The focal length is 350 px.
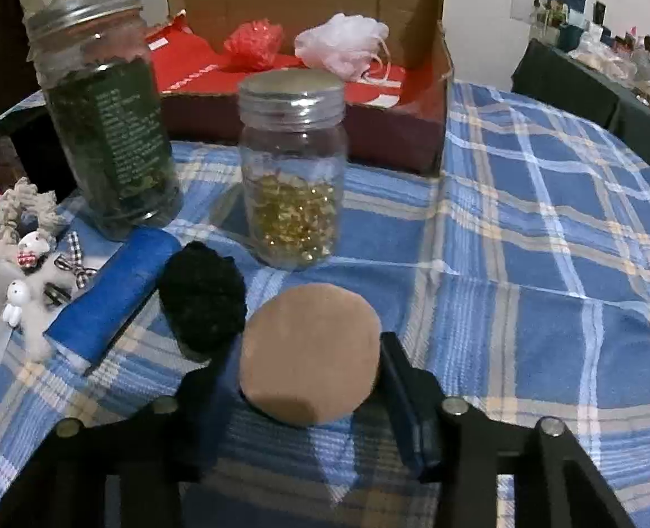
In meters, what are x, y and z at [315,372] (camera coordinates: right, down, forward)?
(-0.003, 0.034, 0.104)

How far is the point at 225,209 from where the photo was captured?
0.180 metres

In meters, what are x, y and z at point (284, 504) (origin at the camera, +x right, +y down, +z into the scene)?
(-0.011, 0.074, 0.087)

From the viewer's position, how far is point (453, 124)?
26.5 cm

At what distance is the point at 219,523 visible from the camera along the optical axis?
0.080 m

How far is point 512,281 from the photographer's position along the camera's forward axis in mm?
150

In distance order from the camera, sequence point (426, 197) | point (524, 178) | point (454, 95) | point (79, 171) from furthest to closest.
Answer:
point (454, 95) → point (524, 178) → point (426, 197) → point (79, 171)

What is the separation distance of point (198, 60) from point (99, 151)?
0.353m

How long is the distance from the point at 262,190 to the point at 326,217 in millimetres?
29

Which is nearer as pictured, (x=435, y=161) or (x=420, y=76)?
(x=435, y=161)

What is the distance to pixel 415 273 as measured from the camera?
14.6 cm

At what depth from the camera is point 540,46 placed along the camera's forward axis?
31.86 inches

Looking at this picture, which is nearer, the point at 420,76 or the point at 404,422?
the point at 404,422

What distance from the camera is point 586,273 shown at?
6.10 inches

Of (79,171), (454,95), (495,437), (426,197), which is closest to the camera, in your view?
(495,437)

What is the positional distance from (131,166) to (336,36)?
0.260 metres

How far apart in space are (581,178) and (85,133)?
1.104 feet

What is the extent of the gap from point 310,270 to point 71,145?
0.421ft

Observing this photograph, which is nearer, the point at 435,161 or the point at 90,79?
the point at 90,79

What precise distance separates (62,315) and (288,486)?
0.347ft

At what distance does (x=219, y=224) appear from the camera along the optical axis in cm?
17.1

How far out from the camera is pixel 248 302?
0.454ft

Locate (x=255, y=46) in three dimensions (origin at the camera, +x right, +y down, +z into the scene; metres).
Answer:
(-0.072, -0.234, 0.312)
